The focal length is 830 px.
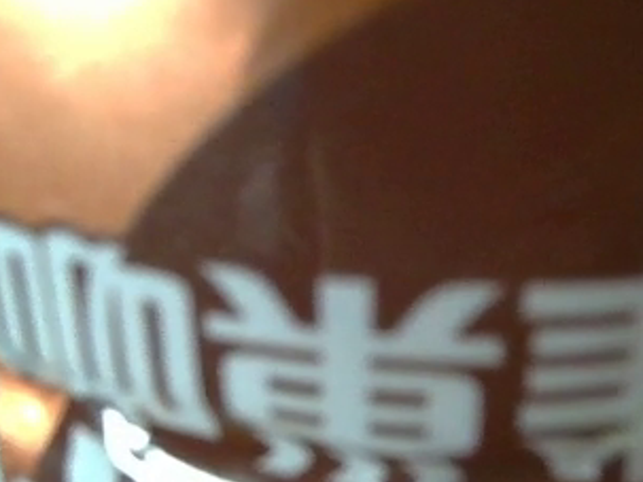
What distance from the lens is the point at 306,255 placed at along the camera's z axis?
0.044 meters

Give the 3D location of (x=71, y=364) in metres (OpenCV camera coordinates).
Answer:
(-0.015, 0.008, 0.053)

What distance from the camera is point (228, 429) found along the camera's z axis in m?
0.049

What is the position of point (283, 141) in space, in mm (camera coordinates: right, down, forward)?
(-2, -5, 42)

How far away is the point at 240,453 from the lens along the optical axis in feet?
0.163

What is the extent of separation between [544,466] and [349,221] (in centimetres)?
1.8

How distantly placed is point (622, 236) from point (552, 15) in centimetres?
1.2

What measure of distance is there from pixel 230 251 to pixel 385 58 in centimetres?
1.3

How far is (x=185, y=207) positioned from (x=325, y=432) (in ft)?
0.049

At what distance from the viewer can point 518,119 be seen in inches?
1.58

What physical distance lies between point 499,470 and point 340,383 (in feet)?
0.035

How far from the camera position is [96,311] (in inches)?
1.97

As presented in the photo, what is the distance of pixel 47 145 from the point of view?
47 mm

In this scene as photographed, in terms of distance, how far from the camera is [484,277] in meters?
0.043

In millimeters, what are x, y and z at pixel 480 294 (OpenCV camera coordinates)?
(8, 3, 43)

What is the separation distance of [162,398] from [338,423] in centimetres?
1.1

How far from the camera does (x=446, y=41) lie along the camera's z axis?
3.9 cm

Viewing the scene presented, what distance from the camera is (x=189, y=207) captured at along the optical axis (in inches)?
1.78
